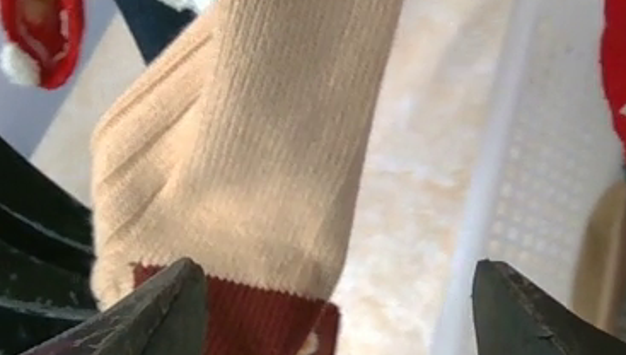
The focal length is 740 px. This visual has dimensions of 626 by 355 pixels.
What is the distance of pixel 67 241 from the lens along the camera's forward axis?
0.797 ft

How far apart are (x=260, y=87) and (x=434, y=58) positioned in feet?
1.352

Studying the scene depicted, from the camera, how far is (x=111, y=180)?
0.176m

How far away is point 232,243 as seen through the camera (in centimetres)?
16.6

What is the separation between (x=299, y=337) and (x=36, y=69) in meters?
0.120

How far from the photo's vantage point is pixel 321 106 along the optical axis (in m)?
0.154

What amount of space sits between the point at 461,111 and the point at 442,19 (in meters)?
0.077

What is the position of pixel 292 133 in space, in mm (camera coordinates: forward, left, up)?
(156, 4, 9)

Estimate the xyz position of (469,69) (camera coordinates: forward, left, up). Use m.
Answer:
(0.524, -0.113, 0.078)

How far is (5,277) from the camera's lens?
0.226 metres

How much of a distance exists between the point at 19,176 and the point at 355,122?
133 millimetres

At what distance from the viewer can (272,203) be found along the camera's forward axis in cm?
16.3

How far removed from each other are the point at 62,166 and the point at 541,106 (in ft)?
1.700

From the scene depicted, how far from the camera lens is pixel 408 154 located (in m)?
0.536

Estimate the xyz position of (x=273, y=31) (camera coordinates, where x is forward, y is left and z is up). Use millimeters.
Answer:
(145, 7, 28)

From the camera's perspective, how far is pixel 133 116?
17.1 centimetres

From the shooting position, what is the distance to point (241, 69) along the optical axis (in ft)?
0.485

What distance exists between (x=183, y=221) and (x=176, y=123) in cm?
2.2
